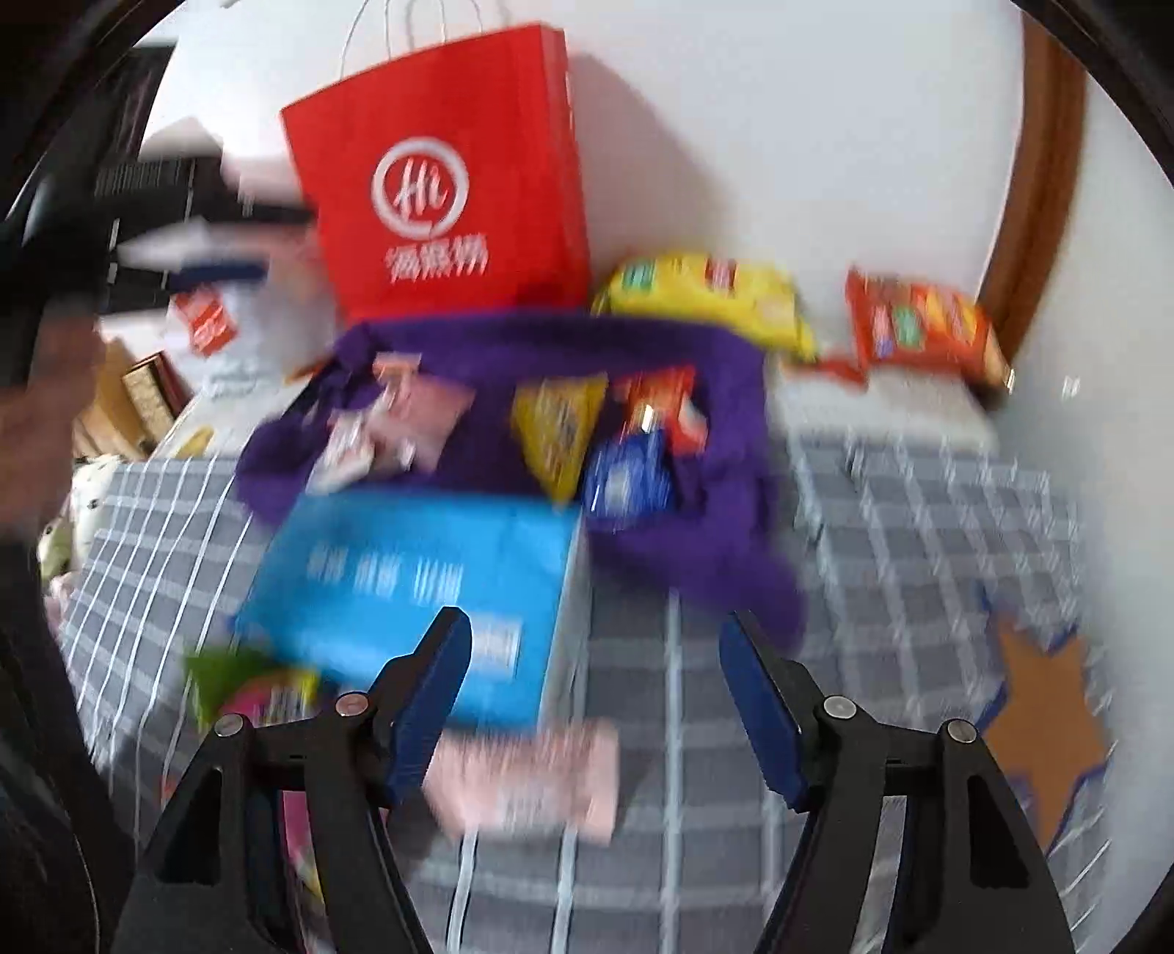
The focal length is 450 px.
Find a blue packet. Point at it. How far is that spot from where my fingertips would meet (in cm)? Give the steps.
Where the fingertips would meet: pixel (600, 622), depth ≈ 12.9 cm
Blue packet: pixel (625, 485), depth ≈ 23.8 cm
Forward = object depth - fingertip depth = 23.8 - 12.9 = 10.9 cm
Right of the fingertips ≈ 1.4 cm
Down from the fingertips ≈ -4.3 cm
Distance = √(forward² + right² + down²) = √(10.9² + 1.4² + (-4.3)²) = 11.8 cm
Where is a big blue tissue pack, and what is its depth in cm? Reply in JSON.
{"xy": [352, 581], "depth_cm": 16.4}
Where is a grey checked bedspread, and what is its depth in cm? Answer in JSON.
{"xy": [894, 534], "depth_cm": 22.5}
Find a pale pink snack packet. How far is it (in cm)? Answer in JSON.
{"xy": [552, 780], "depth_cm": 14.3}
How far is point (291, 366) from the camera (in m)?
0.377
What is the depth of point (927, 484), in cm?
24.5
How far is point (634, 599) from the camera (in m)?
0.217
